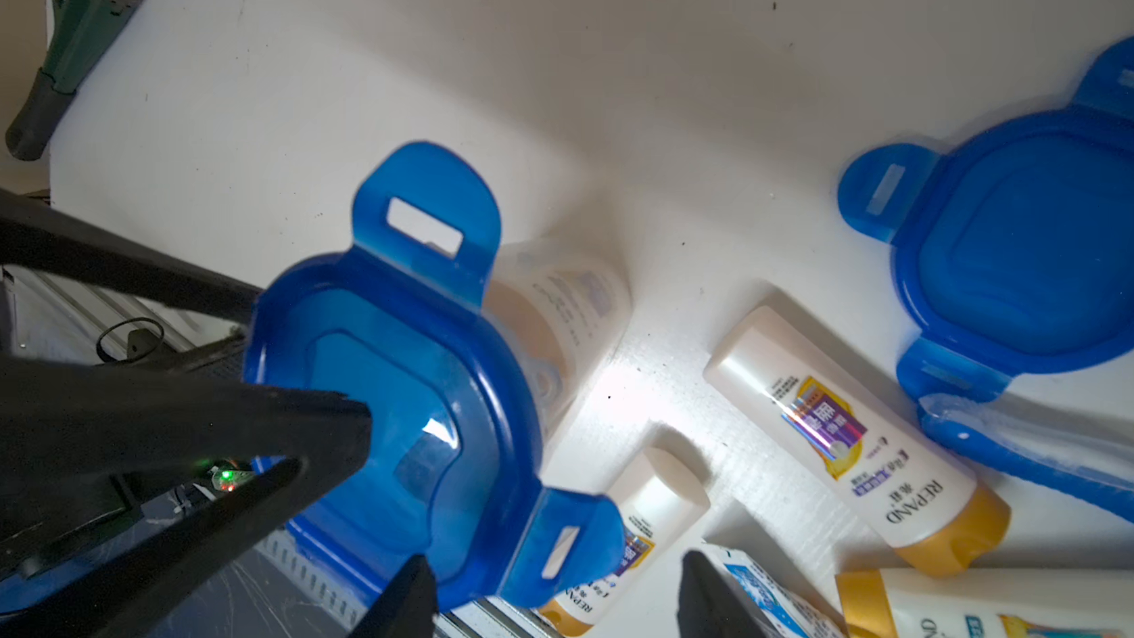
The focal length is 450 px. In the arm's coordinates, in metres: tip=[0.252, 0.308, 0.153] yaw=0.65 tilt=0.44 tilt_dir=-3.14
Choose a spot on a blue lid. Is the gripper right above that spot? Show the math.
Blue lid: at (368, 323)
Spot straight below the gripper: (654, 371)
Gap right in the image ≈ -0.046 m
Gap up in the image ≈ 0.047 m
Image right, in the arm's axes = (cos(yaw), sin(yaw)) = (cos(0.65), sin(0.65)) = (0.796, 0.605)
Image up, in the arm's axes = (-sin(yaw), cos(yaw)) = (-0.605, 0.796)
Move = gap right × image right + gap up × image up = -0.046 × (0.796, 0.605) + 0.047 × (-0.605, 0.796) = (-0.065, 0.010) m
Goal = tip + move = (0.252, 0.308) + (-0.065, 0.010) = (0.187, 0.318) m
Length of the move = √((-0.065)² + 0.010²) = 0.066 m
Lined up (within 0.02 m)? 0.066 ≥ 0.02, so no
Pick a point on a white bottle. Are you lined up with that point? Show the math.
White bottle: at (995, 632)
Spot straight below the gripper: (654, 371)
Gap right in the image ≈ 0.136 m
Gap up in the image ≈ -0.076 m
Image right, in the arm's axes = (cos(yaw), sin(yaw)) = (cos(0.65), sin(0.65)) = (0.796, 0.605)
Image up, in the arm's axes = (-sin(yaw), cos(yaw)) = (-0.605, 0.796)
Move = gap right × image right + gap up × image up = 0.136 × (0.796, 0.605) + (-0.076) × (-0.605, 0.796) = (0.154, 0.022) m
Goal = tip + move = (0.252, 0.308) + (0.154, 0.022) = (0.406, 0.330) m
Length of the move = √(0.154² + 0.022²) = 0.156 m
Lined up (within 0.02 m)? 0.156 ≥ 0.02, so no
